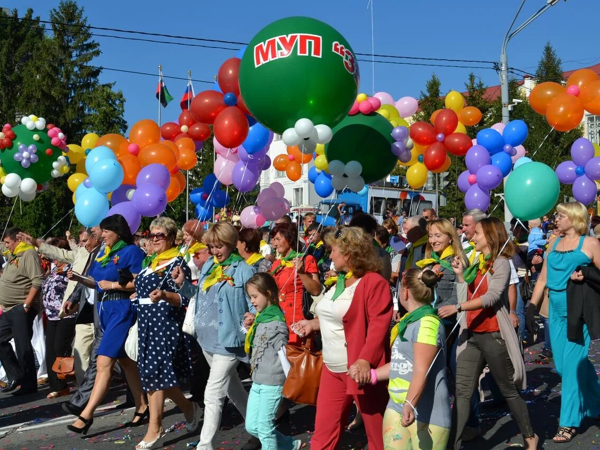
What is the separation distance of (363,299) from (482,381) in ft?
10.2

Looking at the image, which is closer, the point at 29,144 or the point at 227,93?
the point at 227,93

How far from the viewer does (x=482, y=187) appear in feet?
28.5

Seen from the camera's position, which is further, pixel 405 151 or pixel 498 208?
pixel 498 208

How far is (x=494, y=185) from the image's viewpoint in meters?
8.51

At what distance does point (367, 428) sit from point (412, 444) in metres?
0.36

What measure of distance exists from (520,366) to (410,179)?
221 inches

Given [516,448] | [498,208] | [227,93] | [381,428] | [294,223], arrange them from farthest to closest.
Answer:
[498,208] > [227,93] > [294,223] > [516,448] > [381,428]

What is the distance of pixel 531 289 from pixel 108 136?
7.39m

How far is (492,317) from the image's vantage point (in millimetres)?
4901

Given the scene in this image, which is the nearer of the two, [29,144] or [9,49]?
[29,144]

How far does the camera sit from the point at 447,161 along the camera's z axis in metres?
9.82

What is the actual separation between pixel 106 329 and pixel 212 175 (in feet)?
17.1

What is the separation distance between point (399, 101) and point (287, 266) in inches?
198

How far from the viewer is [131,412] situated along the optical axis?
6.86 meters

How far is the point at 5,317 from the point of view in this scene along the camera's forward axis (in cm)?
797

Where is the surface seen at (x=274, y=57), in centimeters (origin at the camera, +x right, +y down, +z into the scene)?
(-23, -155, 614)

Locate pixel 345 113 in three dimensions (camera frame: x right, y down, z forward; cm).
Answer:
(45, -109, 656)

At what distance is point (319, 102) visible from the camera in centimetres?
614

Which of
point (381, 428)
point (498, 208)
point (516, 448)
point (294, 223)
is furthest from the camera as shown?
point (498, 208)

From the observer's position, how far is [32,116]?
10411 millimetres

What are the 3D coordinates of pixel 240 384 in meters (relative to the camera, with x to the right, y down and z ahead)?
(-0.50, 1.32, 5.54)

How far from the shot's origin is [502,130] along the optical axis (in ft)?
30.4
